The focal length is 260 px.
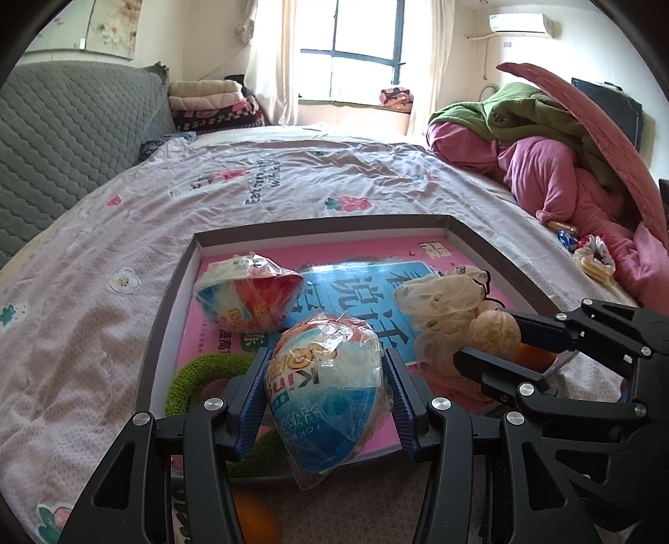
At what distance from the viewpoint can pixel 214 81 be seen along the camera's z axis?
1.179 meters

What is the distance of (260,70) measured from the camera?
1.707m

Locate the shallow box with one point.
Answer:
(494, 247)

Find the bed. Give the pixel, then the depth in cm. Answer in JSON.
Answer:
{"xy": [126, 301], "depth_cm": 18.2}

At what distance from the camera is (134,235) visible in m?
0.265

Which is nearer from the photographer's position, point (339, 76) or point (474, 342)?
point (474, 342)

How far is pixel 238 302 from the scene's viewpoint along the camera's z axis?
148 mm

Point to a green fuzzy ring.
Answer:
[188, 381]

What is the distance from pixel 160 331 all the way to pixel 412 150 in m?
0.884

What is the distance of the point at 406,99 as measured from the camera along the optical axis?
2265mm

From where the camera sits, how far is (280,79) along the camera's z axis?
1795 millimetres

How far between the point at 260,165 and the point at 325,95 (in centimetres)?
303.2

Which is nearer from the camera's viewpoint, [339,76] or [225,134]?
[225,134]

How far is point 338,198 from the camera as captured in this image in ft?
1.280

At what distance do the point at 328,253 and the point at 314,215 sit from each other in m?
0.104

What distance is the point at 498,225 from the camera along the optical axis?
1.252ft

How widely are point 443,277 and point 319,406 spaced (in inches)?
4.58

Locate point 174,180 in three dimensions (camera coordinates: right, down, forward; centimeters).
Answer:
(-33.0, -22.6, 43.8)

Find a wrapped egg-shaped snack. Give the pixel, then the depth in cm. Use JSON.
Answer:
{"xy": [324, 385], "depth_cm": 8.0}

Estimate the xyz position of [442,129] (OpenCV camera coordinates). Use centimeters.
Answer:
(41.9, -59.4, 77.2)
